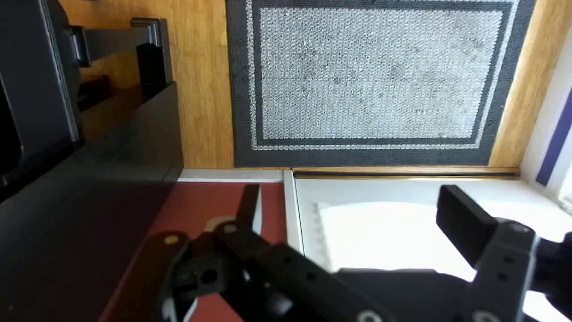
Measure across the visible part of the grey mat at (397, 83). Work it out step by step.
Physical span ≈ 107.6 cm
Edge pixels: (231, 83), (511, 83)
Apparent span = 511 − 231 = 280 px
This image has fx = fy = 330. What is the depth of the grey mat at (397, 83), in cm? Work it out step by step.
Depth = focal length × physical span ÷ apparent span = 330 × 107.6 ÷ 280 = 126.8 cm
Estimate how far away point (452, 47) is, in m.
1.188
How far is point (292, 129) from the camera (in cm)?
134.3
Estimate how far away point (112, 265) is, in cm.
78.0
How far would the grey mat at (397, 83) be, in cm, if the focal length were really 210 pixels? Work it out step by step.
Depth = focal length × physical span ÷ apparent span = 210 × 107.6 ÷ 280 = 80.7 cm
